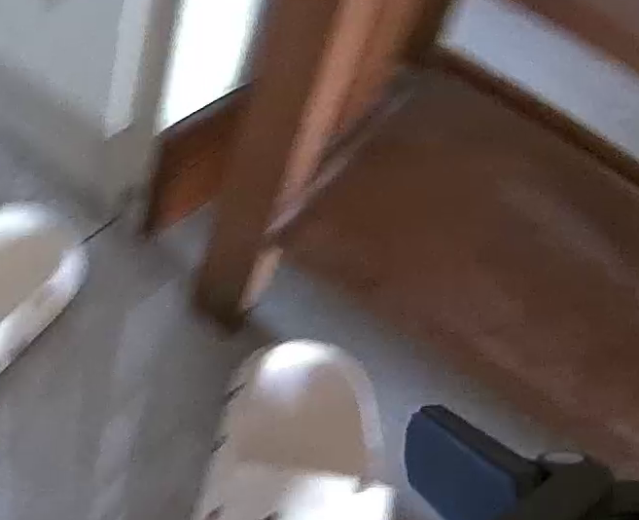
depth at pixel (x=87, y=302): 450 millimeters
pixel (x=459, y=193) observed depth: 490 millimeters
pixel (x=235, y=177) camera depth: 395 millimeters
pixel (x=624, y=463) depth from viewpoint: 362 millimeters
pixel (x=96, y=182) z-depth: 499 millimeters
